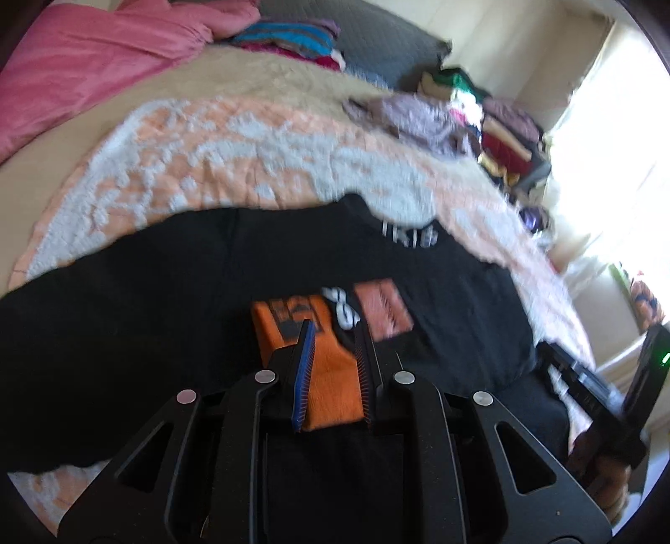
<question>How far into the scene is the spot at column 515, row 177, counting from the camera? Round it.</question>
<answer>146 centimetres</answer>
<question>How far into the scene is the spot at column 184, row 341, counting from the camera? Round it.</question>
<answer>12 centimetres</answer>
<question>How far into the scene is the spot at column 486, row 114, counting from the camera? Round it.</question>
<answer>129 centimetres</answer>
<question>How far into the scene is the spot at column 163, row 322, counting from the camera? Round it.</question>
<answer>12 centimetres</answer>
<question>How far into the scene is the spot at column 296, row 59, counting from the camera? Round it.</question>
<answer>107 centimetres</answer>
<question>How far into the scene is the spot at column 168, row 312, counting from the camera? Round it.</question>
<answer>13 centimetres</answer>
